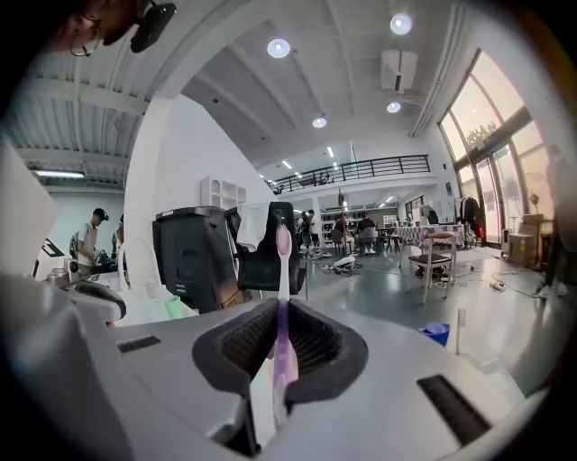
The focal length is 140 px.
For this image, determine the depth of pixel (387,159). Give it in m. 4.247m.
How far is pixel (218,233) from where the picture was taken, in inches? 40.6in.
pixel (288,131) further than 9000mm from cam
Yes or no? No.
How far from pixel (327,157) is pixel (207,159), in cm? 531.6cm.
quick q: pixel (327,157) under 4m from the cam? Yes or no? No.
